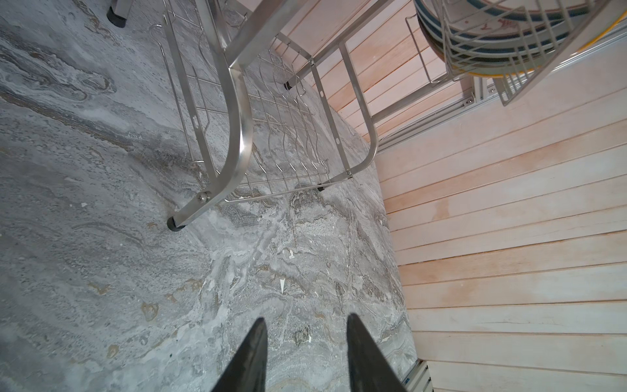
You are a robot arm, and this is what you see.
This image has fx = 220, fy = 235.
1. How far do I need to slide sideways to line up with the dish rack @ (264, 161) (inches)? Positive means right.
-2.9
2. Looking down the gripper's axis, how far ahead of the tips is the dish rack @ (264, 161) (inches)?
11.6
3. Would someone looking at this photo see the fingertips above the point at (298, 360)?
yes
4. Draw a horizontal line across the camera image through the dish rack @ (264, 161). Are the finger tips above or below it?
below
